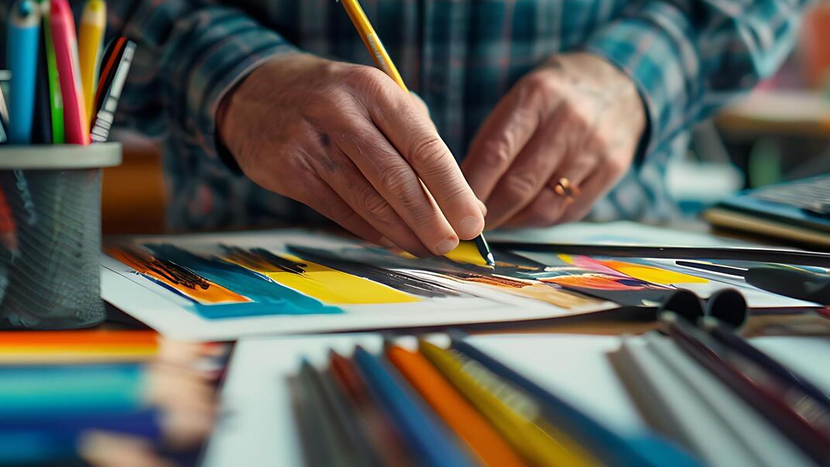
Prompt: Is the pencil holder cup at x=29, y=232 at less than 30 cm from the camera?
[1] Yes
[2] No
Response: [2] No

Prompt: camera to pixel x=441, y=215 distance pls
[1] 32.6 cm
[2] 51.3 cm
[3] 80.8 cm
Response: [3] 80.8 cm

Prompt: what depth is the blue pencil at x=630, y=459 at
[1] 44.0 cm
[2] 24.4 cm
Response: [1] 44.0 cm

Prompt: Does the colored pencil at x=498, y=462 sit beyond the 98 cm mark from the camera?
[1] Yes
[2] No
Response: [2] No

